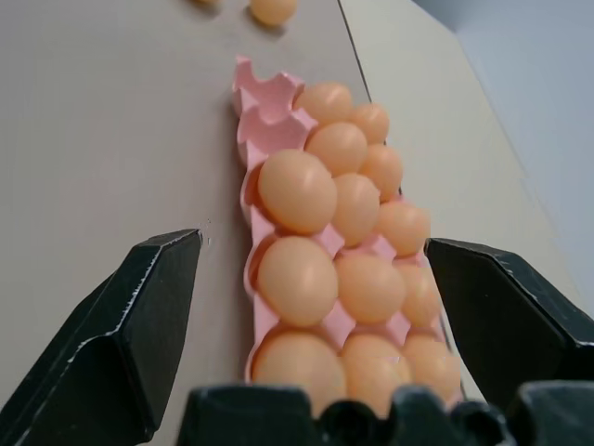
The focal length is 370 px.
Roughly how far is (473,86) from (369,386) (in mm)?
681

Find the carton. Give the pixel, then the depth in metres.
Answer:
(262, 125), 0.231 metres

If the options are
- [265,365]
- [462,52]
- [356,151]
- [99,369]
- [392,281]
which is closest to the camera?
[99,369]

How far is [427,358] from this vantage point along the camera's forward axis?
0.651ft

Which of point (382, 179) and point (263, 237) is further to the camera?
point (382, 179)

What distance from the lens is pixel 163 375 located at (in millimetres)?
70

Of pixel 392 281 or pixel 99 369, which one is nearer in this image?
pixel 99 369

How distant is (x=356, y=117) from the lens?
0.276 meters

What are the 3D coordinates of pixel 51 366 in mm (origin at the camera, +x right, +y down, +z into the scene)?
(-35, 21, 52)

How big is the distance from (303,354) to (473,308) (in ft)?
0.304

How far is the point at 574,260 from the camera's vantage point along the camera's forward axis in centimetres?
52.9

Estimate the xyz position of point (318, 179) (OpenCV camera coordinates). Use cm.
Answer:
(1.4, -2.2, 19.3)

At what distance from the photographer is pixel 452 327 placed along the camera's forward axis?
0.092 metres

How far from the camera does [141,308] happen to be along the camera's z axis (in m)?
0.062

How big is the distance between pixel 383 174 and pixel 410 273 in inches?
2.90

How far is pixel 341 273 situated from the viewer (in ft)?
0.637

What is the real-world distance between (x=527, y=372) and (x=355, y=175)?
172mm

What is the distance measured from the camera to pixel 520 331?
0.217 ft
